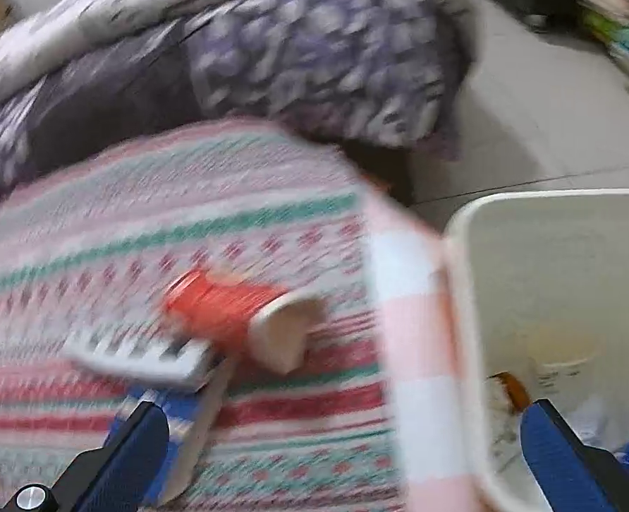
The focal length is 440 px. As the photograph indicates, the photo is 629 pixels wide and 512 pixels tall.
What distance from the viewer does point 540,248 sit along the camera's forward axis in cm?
31.5

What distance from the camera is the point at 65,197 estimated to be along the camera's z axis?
0.45m

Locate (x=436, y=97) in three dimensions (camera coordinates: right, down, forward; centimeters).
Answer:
(13.7, -18.5, 46.7)

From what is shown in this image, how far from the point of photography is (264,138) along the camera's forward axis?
0.43 meters

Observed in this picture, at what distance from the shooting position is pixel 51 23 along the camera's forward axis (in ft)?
1.76

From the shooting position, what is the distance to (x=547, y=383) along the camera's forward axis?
16.63 inches

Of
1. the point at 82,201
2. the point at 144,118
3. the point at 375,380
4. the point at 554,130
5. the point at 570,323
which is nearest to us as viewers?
the point at 375,380

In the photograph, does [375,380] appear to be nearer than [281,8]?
Yes

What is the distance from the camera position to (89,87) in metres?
0.47

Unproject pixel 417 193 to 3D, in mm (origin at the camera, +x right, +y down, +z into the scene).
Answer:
(166, -104, 694)

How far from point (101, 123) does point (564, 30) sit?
3.948 feet

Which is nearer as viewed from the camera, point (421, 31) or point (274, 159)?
point (274, 159)

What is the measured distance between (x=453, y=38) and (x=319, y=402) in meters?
0.47

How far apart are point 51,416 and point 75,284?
121 mm

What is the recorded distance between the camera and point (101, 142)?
0.49 m

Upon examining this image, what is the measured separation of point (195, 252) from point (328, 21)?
29.3 centimetres

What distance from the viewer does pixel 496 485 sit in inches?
7.01

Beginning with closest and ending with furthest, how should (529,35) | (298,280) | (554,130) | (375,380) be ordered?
(375,380)
(298,280)
(554,130)
(529,35)

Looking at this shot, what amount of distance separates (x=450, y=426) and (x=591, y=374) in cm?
29.9

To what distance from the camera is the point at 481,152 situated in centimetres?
72.3

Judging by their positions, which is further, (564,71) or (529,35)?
(529,35)

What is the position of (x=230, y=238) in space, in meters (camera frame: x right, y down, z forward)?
(-0.065, -0.014, 0.332)

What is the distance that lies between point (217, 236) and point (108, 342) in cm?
11.7
